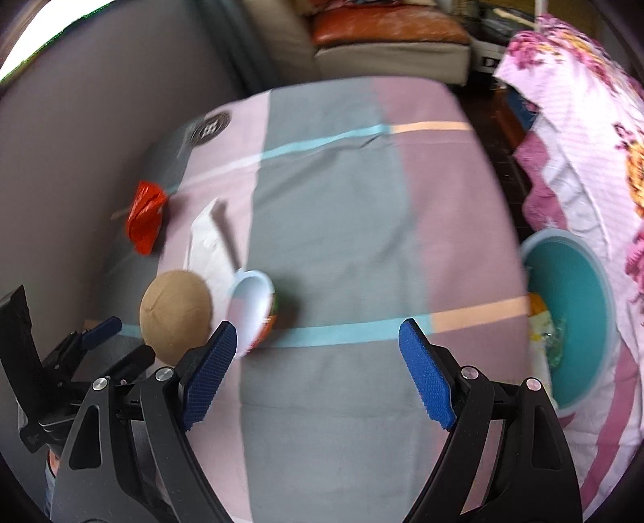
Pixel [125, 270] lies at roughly 10.8 in from the camera.
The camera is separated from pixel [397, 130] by 9.4 in.
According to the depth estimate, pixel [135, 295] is 10.0 in from the camera.
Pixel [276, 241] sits 8.9 in from the camera.
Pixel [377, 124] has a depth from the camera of 9.8 in.
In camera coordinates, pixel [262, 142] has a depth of 11.2 in.
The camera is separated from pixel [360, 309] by 7.3 in.
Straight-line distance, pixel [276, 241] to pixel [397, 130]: 7.1 in.
